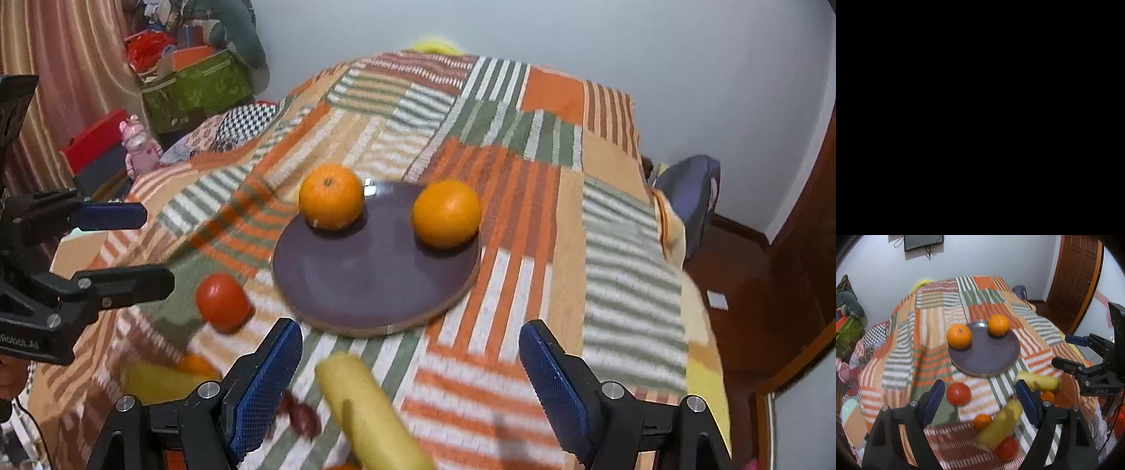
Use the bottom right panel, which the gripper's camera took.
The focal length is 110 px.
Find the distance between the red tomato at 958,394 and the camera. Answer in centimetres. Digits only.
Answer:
18.8
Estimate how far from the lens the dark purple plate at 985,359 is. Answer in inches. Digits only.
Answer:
10.9
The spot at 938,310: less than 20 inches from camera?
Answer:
yes
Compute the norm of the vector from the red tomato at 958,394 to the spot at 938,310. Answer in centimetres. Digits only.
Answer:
33.3
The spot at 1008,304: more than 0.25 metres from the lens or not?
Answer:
yes
